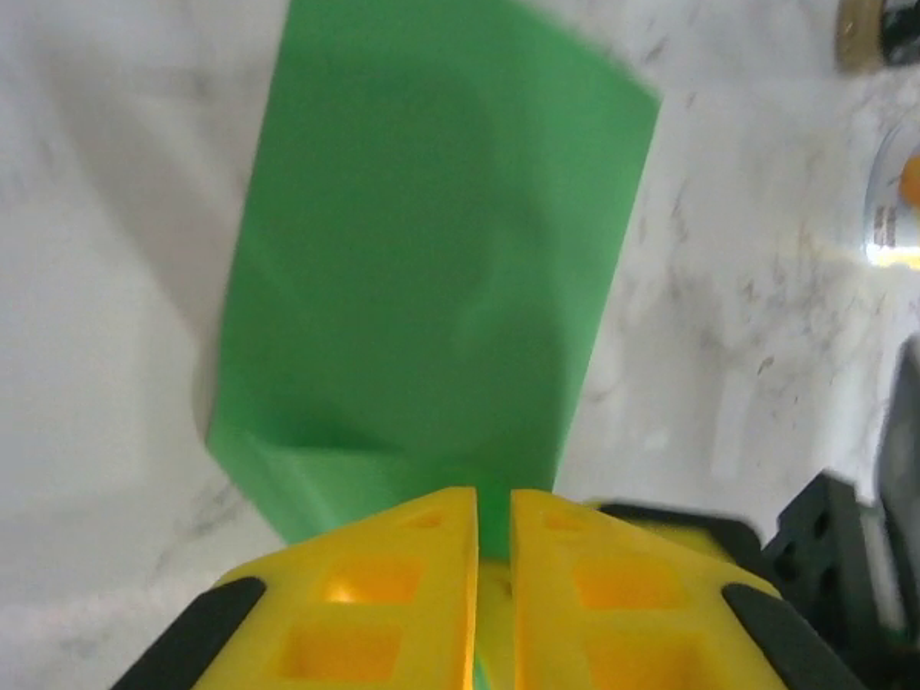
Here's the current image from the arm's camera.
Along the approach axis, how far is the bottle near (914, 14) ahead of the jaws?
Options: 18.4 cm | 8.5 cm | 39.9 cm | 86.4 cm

18.4 cm

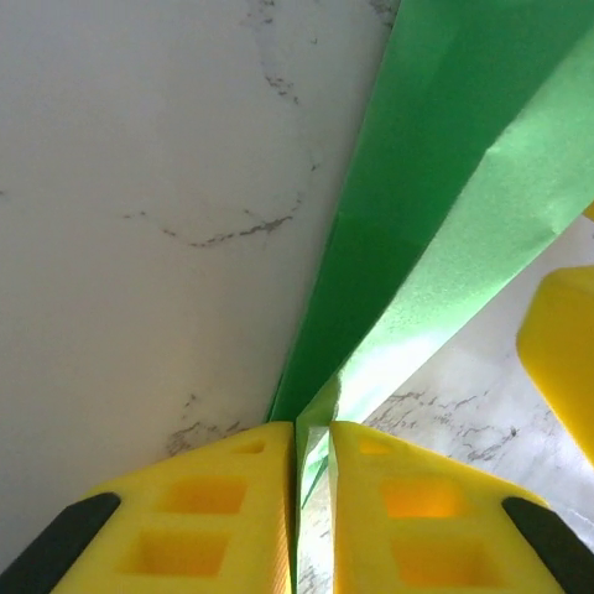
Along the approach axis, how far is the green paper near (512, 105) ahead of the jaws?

1.7 cm

